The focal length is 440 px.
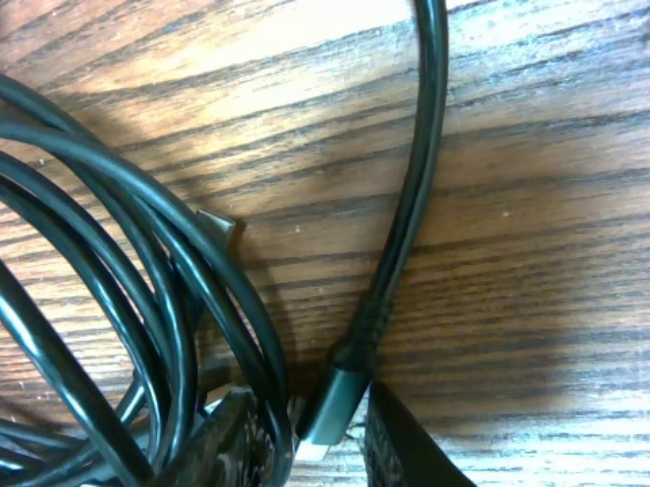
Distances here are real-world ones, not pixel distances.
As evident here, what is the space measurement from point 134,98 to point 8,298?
49mm

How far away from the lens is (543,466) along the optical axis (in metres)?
0.090

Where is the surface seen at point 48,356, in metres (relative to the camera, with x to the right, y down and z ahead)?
(-0.047, 0.019, 0.074)

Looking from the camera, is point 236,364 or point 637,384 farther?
point 236,364

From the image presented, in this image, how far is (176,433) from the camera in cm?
10.0

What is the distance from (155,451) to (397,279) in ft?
0.234

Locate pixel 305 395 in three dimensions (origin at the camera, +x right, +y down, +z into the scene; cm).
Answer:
(-0.5, 3.5, 10.2)

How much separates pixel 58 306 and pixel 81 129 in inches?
1.97

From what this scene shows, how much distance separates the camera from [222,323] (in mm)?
92

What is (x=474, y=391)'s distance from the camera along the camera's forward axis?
0.298 feet

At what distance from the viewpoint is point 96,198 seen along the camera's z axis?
105 millimetres

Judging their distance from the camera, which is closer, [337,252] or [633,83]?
[633,83]

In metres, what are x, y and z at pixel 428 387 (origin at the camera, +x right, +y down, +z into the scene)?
(0.022, 0.031, 0.093)

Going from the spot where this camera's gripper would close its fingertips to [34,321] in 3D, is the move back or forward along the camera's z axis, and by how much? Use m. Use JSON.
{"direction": "back", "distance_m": 0.021}

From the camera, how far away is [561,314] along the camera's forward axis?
0.083 meters

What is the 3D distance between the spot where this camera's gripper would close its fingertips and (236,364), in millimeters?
24

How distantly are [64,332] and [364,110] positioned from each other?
98 mm

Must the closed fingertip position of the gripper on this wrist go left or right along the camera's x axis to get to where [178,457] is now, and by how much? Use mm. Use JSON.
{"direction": "left", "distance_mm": 20}

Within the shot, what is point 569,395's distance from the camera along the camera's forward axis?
8.6cm

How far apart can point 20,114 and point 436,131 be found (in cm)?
9.5

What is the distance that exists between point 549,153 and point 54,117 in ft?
0.329

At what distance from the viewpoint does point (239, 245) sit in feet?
0.320

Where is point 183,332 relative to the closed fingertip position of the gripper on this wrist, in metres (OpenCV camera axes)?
(-0.031, -0.015, 0.003)

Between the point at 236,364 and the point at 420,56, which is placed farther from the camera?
the point at 236,364

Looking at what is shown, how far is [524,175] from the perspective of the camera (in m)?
0.079
